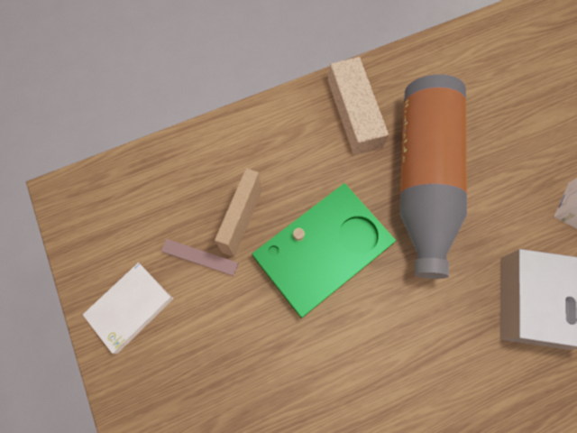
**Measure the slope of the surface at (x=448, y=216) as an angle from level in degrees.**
28°

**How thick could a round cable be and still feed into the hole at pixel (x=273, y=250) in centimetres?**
1.0 cm

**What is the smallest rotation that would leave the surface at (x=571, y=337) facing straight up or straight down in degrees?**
0°

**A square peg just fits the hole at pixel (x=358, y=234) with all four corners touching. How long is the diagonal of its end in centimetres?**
3.9 cm

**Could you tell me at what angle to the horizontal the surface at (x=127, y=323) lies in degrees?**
14°

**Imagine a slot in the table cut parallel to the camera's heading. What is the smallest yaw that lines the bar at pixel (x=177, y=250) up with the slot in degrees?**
72°

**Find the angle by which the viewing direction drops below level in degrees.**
73°

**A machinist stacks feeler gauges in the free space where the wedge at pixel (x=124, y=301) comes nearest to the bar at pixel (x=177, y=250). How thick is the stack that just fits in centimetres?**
2.3 cm

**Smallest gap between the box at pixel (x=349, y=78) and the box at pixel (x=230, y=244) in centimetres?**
10.5 cm

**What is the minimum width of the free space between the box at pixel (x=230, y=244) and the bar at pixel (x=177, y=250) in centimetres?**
0.5 cm

